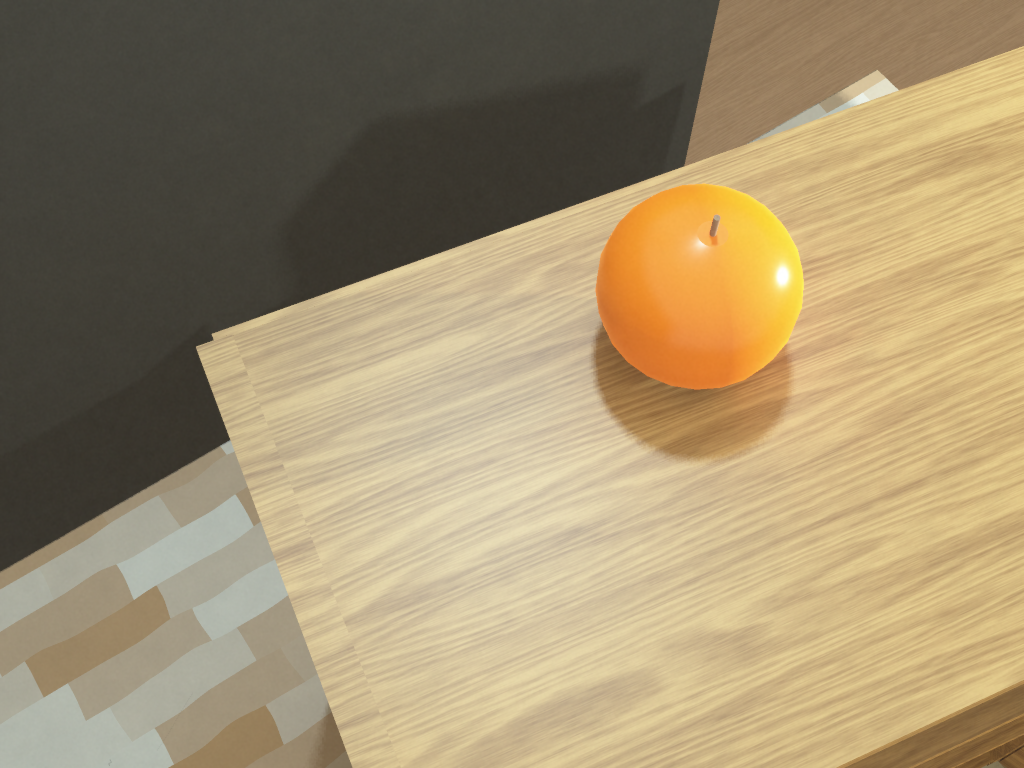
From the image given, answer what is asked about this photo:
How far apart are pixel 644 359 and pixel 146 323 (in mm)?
906

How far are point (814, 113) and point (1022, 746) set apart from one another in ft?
1.998

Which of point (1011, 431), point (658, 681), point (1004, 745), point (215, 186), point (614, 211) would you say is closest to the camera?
point (658, 681)

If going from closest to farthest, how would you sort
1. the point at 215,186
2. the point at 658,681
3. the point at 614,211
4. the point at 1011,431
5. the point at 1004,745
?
the point at 658,681 → the point at 1011,431 → the point at 614,211 → the point at 1004,745 → the point at 215,186

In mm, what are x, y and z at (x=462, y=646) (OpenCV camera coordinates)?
(-18, 95, 475)

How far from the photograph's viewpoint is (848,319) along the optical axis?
1.774 ft

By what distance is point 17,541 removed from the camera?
146.8 centimetres

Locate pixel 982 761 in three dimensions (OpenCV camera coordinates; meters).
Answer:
(0.341, 0.274, 0.955)

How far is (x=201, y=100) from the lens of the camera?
43.30 inches

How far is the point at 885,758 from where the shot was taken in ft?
2.047

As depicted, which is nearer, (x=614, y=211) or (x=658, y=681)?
(x=658, y=681)

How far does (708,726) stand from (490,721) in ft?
0.251

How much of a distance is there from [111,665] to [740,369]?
0.674 meters

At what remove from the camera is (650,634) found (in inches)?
18.81

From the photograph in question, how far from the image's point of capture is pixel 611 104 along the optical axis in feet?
4.924

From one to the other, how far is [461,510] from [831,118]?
249 millimetres

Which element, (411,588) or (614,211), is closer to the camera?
(411,588)

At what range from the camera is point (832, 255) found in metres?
0.555

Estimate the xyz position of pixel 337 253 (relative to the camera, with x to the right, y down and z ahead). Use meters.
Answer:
(-0.186, -0.139, 1.402)

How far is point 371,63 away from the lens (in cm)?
119.3

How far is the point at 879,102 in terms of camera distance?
1.948 feet

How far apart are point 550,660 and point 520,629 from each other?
0.051ft

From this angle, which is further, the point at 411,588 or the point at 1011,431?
the point at 1011,431
